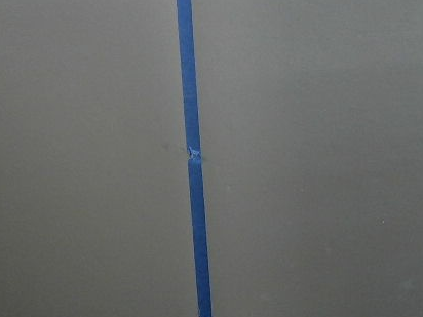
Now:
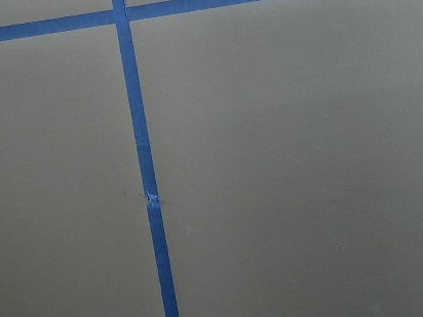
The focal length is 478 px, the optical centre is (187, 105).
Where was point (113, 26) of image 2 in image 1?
out of view
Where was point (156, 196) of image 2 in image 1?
[198, 152]
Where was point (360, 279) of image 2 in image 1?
[396, 254]
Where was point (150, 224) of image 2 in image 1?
[189, 179]
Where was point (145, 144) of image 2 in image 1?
[192, 96]
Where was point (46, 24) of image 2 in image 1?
out of view
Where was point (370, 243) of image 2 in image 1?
[410, 219]
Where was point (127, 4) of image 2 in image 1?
out of view
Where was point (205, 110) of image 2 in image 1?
[258, 67]
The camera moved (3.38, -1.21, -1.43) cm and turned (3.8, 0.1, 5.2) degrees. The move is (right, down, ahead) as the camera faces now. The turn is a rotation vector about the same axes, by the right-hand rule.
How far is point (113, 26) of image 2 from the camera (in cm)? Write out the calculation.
In image 1: out of view, so can't triangulate
Depth ≈ 33.7 cm
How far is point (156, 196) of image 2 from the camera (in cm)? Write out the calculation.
In image 1: (198, 152)
Lens distortion: small
With the camera's turn undone = (198, 152) rotated by (-3.8, -0.1, -5.2) degrees = (203, 183)
Disparity in x = 203 − 156 = 47 px
Pixels from centre = 203 − 187 = 16 px
Depth = (focal length × move right − pixels from centre × move ahead) / disparity = (478 × 3.38 − 16 × (-1.43)) / 47 = (1615.64 − (-22.88)) / 47 = 1638.52 / 47 = 34.9 cm
